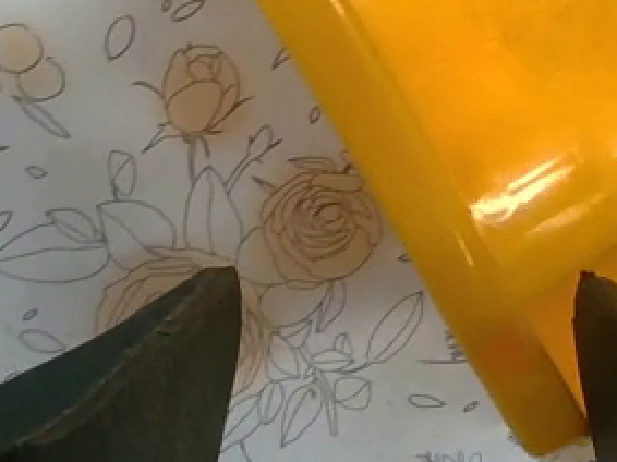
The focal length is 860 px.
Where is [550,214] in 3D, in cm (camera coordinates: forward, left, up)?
(19.3, -5.6, 0.4)

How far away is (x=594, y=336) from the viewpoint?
133mm

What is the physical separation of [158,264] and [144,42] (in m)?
0.049

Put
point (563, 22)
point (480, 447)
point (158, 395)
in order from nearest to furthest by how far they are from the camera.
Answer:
1. point (158, 395)
2. point (563, 22)
3. point (480, 447)

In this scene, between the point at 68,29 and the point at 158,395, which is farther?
the point at 68,29

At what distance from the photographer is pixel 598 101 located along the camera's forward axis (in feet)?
0.609

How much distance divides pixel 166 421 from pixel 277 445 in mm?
101

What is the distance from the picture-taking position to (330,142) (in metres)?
0.190

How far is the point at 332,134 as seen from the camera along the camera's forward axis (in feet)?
0.621

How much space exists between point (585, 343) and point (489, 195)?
59 mm

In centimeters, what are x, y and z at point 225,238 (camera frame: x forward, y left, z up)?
(19.6, 1.8, -0.2)

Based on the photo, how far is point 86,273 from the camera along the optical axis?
0.198m

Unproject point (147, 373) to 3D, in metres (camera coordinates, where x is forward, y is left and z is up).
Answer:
(0.105, 0.019, -0.017)

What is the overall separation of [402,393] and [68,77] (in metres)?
0.104

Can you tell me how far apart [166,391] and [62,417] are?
2.6cm

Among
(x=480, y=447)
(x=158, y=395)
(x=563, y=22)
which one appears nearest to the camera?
(x=158, y=395)

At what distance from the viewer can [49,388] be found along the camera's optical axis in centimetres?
9.6

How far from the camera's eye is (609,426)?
0.405ft

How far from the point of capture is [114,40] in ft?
0.602

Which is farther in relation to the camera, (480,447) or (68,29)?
(480,447)

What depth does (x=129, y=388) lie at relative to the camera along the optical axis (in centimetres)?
9.9

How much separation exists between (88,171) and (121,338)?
8.6 cm
